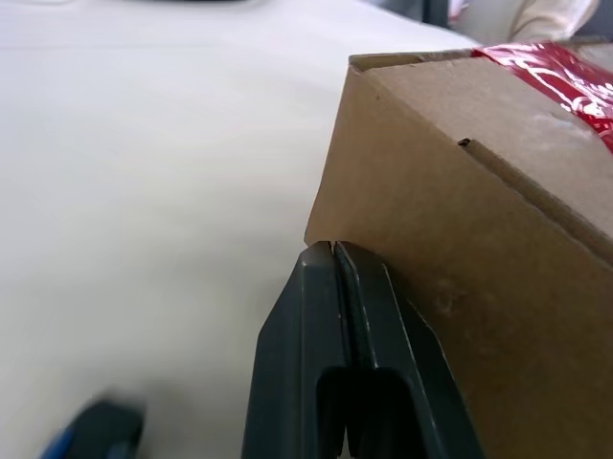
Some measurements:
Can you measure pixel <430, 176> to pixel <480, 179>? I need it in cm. 1.0 centimetres
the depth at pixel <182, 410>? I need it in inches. 3.2 inches
